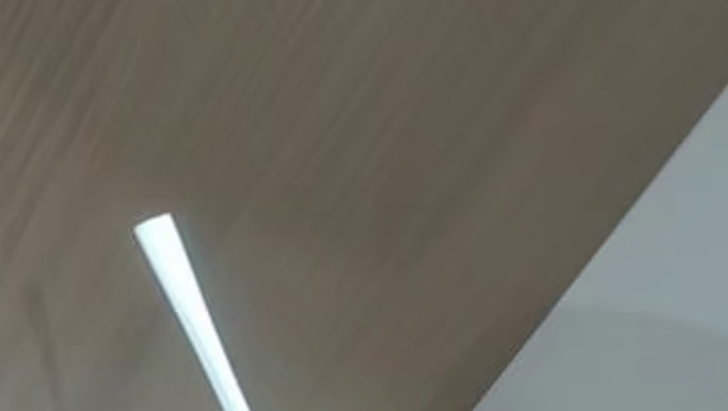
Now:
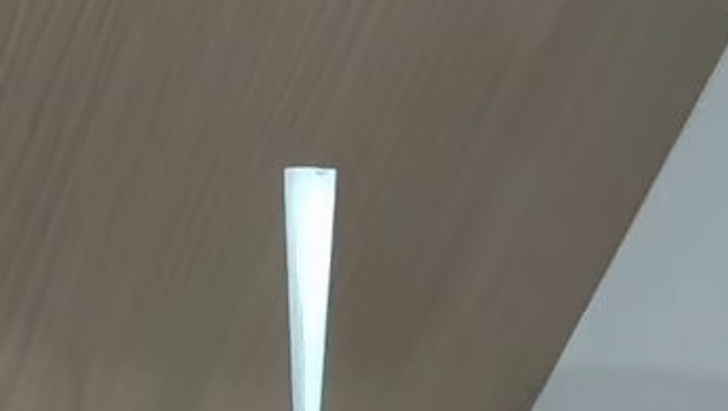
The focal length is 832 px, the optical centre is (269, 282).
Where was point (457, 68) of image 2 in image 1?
out of view
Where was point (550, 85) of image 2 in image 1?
[567, 20]
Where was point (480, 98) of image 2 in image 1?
[498, 22]
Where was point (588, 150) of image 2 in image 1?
[599, 94]
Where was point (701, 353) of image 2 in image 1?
[692, 309]
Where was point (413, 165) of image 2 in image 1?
[427, 83]
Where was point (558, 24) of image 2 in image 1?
out of view
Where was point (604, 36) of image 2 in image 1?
out of view
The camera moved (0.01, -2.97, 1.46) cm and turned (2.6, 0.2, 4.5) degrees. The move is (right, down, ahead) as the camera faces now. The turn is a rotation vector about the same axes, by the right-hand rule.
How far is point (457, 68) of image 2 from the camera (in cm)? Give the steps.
Match in image 1: out of view, so can't triangulate
Estimated depth ≈ 37.8 cm
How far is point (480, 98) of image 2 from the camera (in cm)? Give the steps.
Match in image 1: (498, 22)
Lens distortion: small
With the camera's turn undone = (498, 22) rotated by (-2.6, -0.2, -4.5) degrees = (473, 46)
Shift in y = 46 - 98 = -52 px
Pixels from centre = 46 - 282 = -236 px
Depth = (focal length · move down - pixels from centre · move ahead) / shift = (832 · (-2.97) - (-236) · 1.46) / (-52) = (-2471.04 - (-344.56)) / (-52) = -2126.48 / (-52) = 40.9 cm
